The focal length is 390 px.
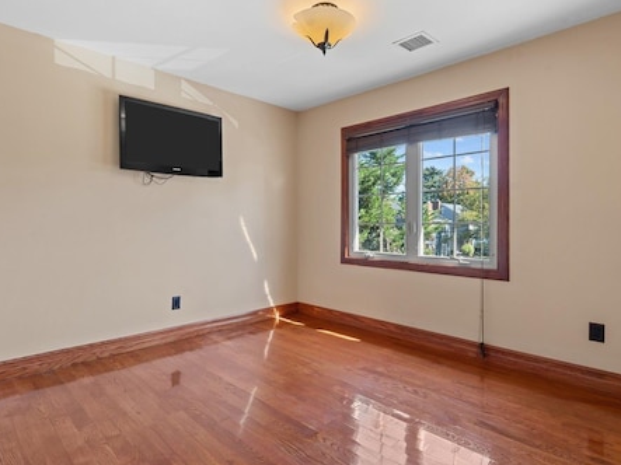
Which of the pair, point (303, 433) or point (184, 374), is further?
point (184, 374)

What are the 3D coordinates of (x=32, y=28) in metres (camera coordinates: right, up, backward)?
(-1.95, 1.43, -2.66)

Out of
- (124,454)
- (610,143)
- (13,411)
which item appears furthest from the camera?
(610,143)

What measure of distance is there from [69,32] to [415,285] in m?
3.41

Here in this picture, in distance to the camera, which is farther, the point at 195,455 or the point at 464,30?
the point at 464,30

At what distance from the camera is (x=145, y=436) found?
1971mm

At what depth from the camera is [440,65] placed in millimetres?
3363

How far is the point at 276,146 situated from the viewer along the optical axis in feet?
14.7

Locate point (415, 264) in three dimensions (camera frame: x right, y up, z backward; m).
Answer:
(0.96, -0.29, -3.66)

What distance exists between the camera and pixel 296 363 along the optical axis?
3.02 m

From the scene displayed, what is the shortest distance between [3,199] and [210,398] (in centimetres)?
195

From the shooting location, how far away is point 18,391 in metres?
2.45

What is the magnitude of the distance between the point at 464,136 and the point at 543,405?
6.79 ft

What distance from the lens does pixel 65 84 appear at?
2.89 meters

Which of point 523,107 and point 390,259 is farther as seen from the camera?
point 390,259

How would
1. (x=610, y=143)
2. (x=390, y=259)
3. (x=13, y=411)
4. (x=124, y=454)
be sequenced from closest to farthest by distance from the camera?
(x=124, y=454) < (x=13, y=411) < (x=610, y=143) < (x=390, y=259)

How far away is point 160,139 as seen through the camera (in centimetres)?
336

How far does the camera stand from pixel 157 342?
3.42 metres

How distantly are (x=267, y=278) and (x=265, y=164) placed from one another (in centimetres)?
127

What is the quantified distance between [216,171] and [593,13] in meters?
3.09

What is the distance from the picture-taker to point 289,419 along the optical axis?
2163 mm

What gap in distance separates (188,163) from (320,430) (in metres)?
2.53

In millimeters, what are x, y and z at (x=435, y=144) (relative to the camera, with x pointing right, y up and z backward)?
(1118, 793, -3569)
